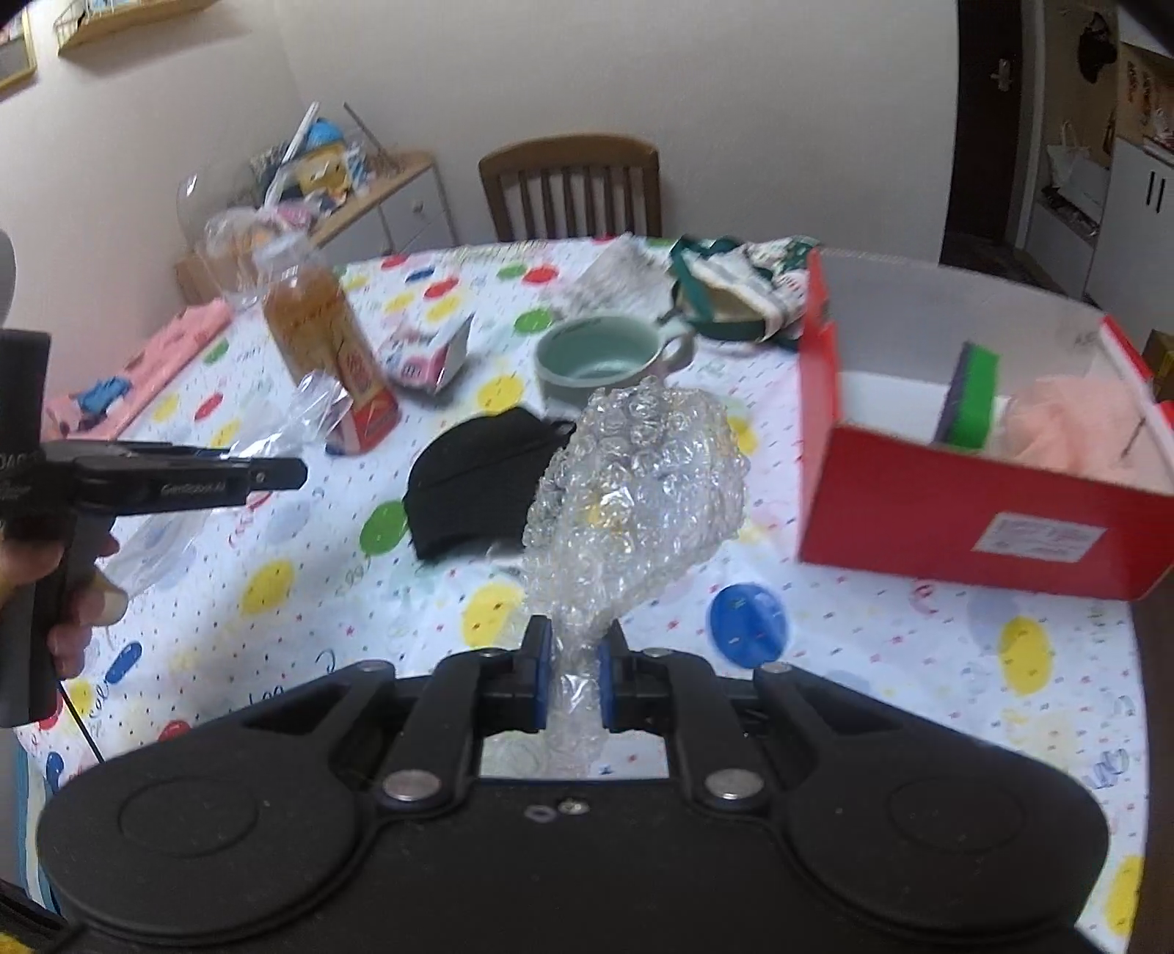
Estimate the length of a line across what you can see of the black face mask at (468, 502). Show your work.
Physical size ≈ 11.5 cm
Edge pixels: (443, 559), (512, 407)
Apparent size = sqrt((512 - 443)^2 + (559 - 407)^2) = 167 px
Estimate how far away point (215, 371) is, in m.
0.61
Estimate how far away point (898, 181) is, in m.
0.96
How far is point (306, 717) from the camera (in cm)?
7.4
